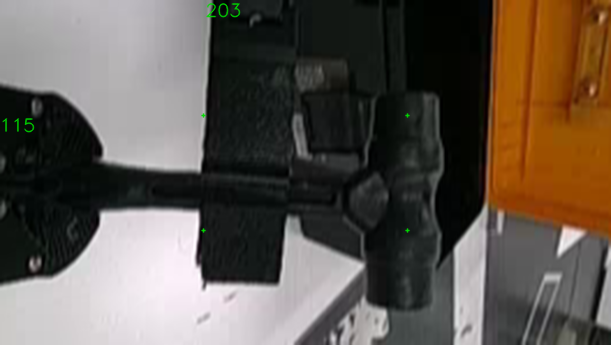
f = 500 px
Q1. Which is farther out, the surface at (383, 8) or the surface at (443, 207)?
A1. The surface at (443, 207)

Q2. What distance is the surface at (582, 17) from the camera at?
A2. 511 mm

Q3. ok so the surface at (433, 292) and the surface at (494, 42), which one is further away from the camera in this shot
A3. The surface at (433, 292)

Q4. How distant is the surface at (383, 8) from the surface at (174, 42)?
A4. 161 mm

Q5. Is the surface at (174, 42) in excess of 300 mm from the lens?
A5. Yes

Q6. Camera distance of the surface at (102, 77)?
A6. 347 mm

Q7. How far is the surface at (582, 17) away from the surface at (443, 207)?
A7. 236 mm

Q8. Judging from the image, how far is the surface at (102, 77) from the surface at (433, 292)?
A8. 3068 mm

